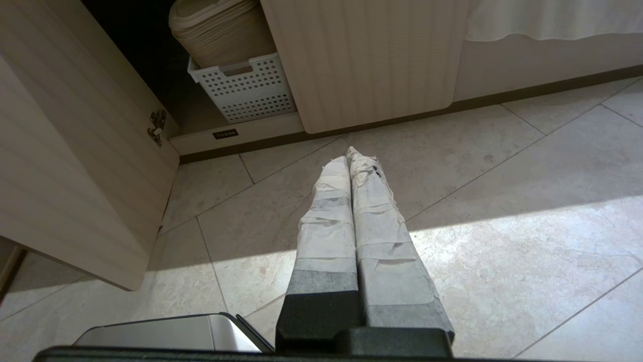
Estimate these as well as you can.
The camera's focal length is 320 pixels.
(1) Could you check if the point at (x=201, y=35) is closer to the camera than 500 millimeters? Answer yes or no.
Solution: No.
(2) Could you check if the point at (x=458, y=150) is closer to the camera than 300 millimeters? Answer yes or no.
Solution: No.
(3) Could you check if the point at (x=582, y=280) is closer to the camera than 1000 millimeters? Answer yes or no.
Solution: Yes.
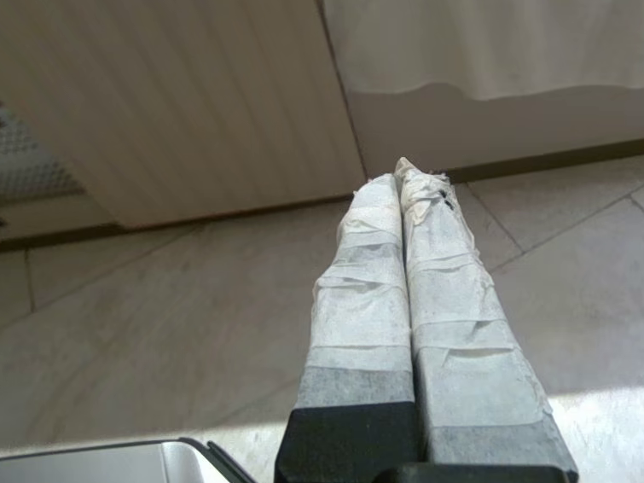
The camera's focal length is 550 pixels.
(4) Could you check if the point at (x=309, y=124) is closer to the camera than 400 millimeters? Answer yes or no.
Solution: No.
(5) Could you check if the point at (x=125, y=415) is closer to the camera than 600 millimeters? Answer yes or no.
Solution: No.
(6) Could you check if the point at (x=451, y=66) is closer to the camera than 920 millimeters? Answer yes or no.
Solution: Yes.
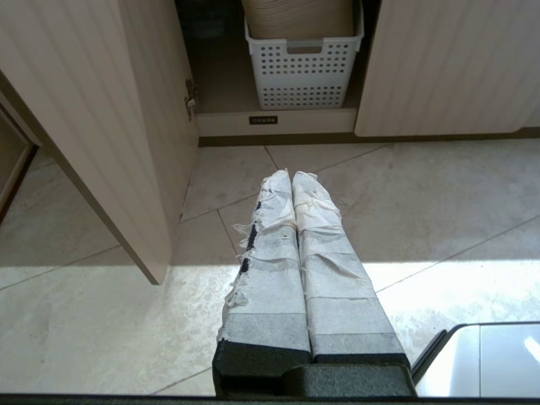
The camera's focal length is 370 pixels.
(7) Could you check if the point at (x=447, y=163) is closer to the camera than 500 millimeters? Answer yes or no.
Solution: No.
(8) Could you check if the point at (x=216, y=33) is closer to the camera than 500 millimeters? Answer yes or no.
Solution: No.
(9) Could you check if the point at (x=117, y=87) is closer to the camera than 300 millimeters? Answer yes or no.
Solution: No.
